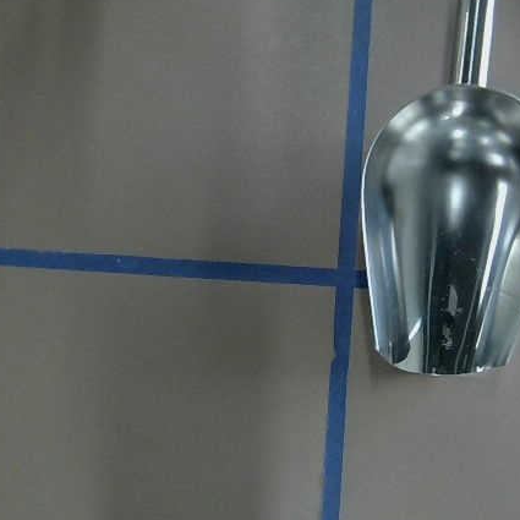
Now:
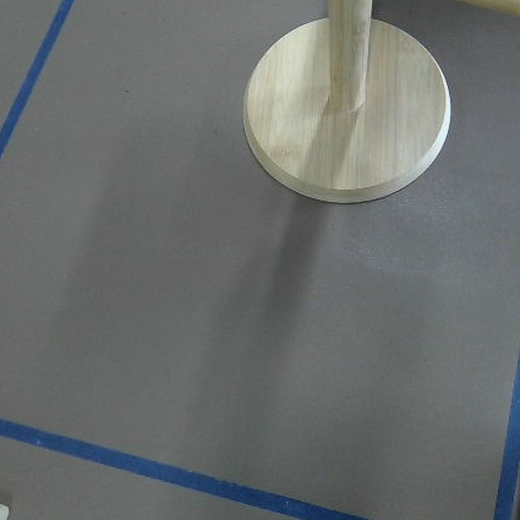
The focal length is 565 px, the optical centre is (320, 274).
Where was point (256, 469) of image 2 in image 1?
[79, 233]
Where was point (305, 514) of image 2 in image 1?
[141, 268]
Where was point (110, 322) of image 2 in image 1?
out of view
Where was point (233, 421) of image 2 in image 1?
[44, 188]
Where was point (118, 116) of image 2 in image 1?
out of view
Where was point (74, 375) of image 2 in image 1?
out of view
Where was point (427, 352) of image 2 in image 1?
[249, 76]
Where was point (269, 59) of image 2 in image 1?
out of view
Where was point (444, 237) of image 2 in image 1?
out of view
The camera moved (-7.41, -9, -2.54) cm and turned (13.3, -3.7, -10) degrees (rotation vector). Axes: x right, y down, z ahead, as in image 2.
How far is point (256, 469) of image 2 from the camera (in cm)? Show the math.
Match in image 1: (79, 233)
Lens distortion: small
Without the rotation = (79, 233) rotated by (-13.3, 3.7, 10) degrees = (120, 326)
Parallax in y = 326 − 469 = -143 px
Pixels from centre = 326 − 274 = 52 px
Depth = (focal length × move down − pixels from centre × move ahead) ÷ parallax = (565 × (-9) − 52 × (-2.54)) ÷ (-143) = (-5085 − (-132.08)) ÷ (-143) = -4952.92 ÷ (-143) = 34.6 cm
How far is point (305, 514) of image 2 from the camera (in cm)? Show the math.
Match in image 1: (141, 268)
Lens distortion: small
Without the rotation = (141, 268) rotated by (-13.3, 3.7, 10) degrees = (170, 371)
Parallax in y = 371 − 514 = -143 px
Pixels from centre = 371 − 274 = 97 px
Depth = (focal length × move down − pixels from centre × move ahead) ÷ parallax = (565 × (-9) − 97 × (-2.54)) ÷ (-143) = (-5085 − (-246.38)) ÷ (-143) = -4838.62 ÷ (-143) = 33.8 cm
